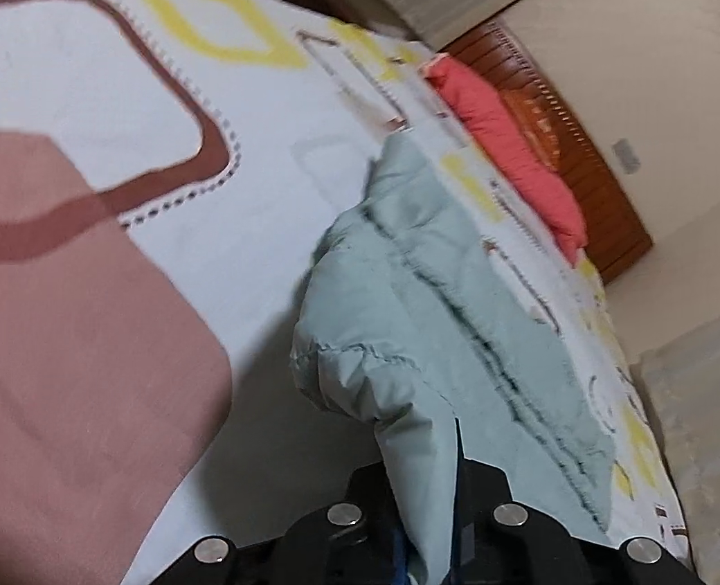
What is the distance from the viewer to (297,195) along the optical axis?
0.337 meters

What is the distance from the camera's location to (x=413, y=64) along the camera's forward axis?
1.276 m

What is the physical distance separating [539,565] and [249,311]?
20.7cm

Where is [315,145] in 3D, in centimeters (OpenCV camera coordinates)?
(-4.8, -14.7, 41.1)

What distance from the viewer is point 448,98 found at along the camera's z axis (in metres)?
1.322

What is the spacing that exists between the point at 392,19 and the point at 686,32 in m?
1.381

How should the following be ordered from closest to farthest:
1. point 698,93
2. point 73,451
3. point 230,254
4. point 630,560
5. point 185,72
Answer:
point 630,560 → point 73,451 → point 230,254 → point 185,72 → point 698,93

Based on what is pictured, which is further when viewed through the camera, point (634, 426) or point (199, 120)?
point (634, 426)

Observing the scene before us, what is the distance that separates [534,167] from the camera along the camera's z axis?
4.538ft

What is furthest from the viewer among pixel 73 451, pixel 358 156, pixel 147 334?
pixel 358 156

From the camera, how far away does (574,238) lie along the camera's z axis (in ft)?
4.520

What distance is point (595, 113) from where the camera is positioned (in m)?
1.615

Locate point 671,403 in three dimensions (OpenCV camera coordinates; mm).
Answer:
(923, 321, 997)

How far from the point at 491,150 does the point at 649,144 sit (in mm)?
950

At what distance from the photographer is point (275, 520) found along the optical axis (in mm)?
170

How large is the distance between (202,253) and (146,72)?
0.172 metres

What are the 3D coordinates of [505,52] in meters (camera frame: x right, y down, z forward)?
(0.588, -1.079, 1.596)

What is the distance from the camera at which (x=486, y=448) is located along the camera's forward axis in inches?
10.32

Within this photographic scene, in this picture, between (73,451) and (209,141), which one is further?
(209,141)

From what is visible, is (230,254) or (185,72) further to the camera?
(185,72)

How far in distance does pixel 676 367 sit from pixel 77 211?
1459 millimetres

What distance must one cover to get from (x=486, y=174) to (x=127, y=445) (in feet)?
3.663

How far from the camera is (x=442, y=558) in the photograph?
0.067 meters
